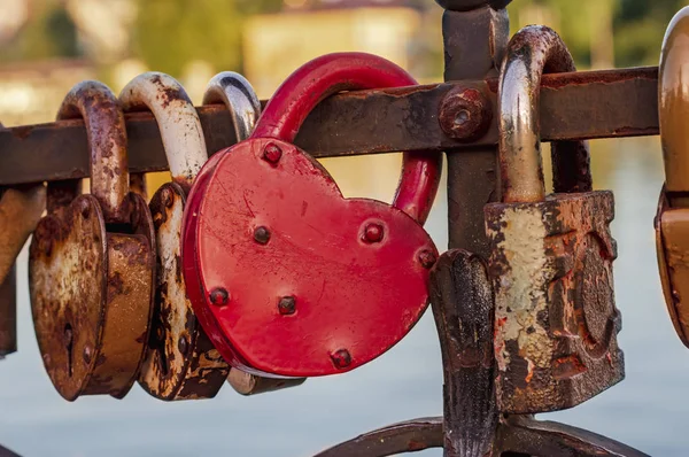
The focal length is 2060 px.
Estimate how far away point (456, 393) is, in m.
0.56
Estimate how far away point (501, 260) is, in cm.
53.6
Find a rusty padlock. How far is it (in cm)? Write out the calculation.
Pixel: (547, 250)
Edges: (529, 26), (560, 409)
Apparent span = √((560 - 529)² + (409 - 26)²) = 384 px
Real span ≈ 10.0 cm
Distance = focal length · real span / apparent span = 2060 · 10.0 / 384 = 53.6 cm
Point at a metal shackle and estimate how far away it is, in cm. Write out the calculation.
Pixel: (339, 80)
Edges: (295, 71), (438, 184)
Apparent span = √((438 - 295)² + (184 - 71)²) = 182 px
Real span ≈ 5.2 cm
Distance = focal length · real span / apparent span = 2060 · 5.2 / 182 = 58.9 cm
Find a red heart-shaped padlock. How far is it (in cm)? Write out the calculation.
Pixel: (307, 241)
Edges: (288, 374), (332, 55)
Apparent span = √((332 - 288)² + (374 - 55)²) = 322 px
Real span ≈ 8.7 cm
Distance = focal length · real span / apparent span = 2060 · 8.7 / 322 = 55.7 cm
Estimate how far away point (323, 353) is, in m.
0.56
